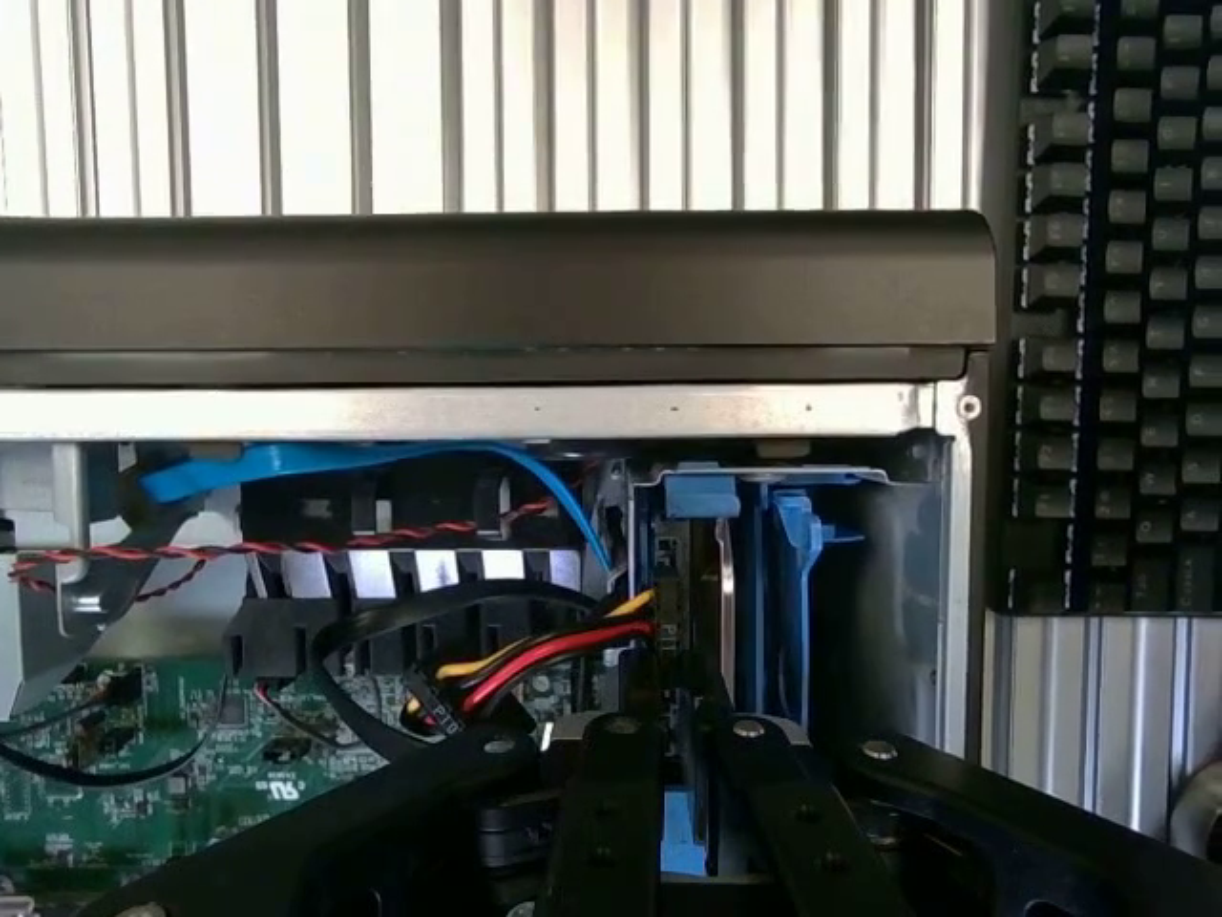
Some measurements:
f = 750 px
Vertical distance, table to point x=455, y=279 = 0.176 m.
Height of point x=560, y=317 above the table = 0.176 m.
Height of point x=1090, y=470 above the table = 0.036 m.
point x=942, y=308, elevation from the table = 0.176 m.
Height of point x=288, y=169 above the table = 0.000 m.
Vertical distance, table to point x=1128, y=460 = 0.039 m.
